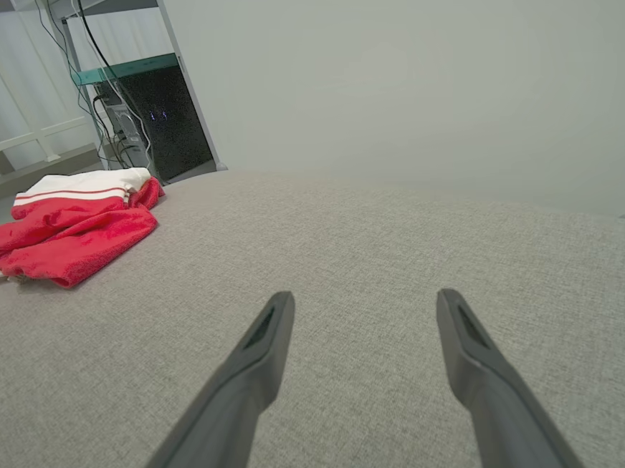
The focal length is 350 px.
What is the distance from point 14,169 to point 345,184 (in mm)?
1991

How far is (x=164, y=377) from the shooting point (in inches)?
7.69

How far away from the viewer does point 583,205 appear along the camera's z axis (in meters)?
0.476

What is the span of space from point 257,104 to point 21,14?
159.3 centimetres

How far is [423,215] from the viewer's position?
30.2 cm

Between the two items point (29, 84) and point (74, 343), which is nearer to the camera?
point (74, 343)

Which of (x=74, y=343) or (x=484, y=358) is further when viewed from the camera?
(x=74, y=343)

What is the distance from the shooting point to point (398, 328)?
0.185m

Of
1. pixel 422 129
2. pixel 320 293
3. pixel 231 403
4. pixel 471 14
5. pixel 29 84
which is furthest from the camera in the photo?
pixel 29 84

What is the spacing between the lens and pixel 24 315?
0.290m

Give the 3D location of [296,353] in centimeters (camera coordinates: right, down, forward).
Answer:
(-0.8, 6.2, 18.6)

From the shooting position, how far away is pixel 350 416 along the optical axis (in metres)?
0.149

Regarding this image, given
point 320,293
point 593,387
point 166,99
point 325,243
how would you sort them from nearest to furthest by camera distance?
point 593,387 → point 320,293 → point 325,243 → point 166,99

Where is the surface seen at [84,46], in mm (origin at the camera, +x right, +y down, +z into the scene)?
(-736, -610, 1237)

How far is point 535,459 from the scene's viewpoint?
0.053 m

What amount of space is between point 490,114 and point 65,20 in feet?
4.338

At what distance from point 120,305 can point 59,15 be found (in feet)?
4.258

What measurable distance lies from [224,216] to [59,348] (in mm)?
175

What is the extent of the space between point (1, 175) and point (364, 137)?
6.147ft

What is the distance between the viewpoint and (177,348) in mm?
212

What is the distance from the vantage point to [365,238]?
0.276 meters

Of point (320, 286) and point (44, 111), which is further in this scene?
point (44, 111)

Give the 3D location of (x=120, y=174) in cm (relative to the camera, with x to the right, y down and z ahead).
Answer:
(-21.3, -6.6, 42.8)
